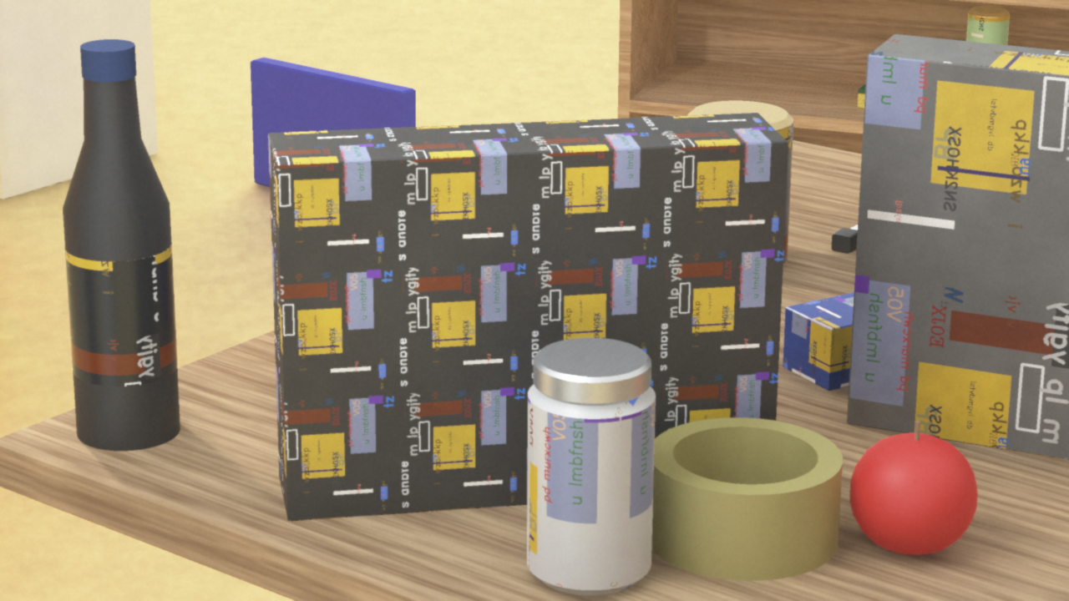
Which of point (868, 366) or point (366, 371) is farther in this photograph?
point (868, 366)

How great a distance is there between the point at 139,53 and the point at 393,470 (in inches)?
144.37

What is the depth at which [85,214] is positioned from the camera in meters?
1.32

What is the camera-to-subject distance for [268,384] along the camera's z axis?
4.804ft

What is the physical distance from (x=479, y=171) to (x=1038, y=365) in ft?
1.16

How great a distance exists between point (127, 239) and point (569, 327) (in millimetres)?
256

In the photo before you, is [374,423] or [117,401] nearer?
[374,423]

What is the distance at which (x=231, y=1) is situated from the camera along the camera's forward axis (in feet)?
20.65

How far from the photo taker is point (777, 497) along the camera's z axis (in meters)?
1.20

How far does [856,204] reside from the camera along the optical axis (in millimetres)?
1823

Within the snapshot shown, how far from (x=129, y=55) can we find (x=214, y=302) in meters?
2.79

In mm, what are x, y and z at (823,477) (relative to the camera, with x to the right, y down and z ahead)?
(148, 91, 1220)

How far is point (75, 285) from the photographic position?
4.401ft

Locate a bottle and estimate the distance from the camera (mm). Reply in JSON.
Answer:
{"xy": [119, 267], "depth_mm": 1328}

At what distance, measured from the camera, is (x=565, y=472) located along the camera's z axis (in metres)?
1.17

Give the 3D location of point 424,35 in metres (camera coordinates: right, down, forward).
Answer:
(-0.274, -0.662, 5.942)

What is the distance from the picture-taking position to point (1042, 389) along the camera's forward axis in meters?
1.35

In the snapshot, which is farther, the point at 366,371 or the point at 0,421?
the point at 0,421
